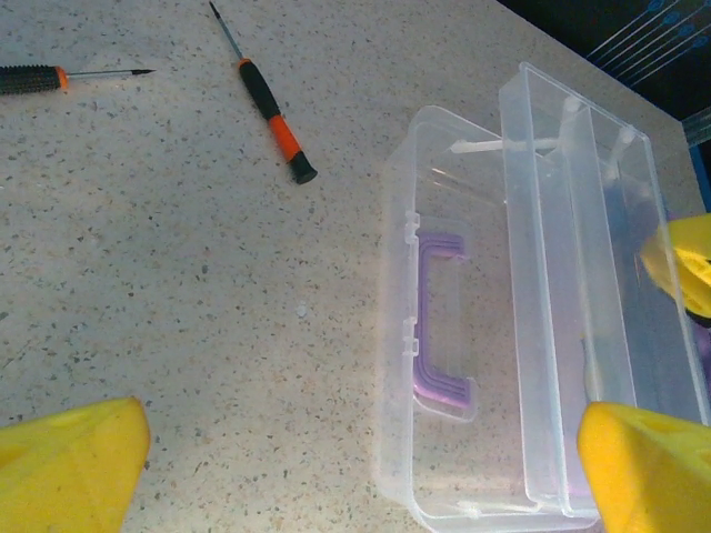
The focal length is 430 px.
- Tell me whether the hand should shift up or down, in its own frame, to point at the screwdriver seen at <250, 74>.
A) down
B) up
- B)
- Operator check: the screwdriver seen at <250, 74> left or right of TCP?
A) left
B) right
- A)
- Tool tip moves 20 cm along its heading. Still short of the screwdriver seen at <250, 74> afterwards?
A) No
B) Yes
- B)
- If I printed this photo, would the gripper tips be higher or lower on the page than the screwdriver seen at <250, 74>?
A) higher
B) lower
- B)
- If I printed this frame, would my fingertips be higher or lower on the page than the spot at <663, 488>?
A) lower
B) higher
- B)
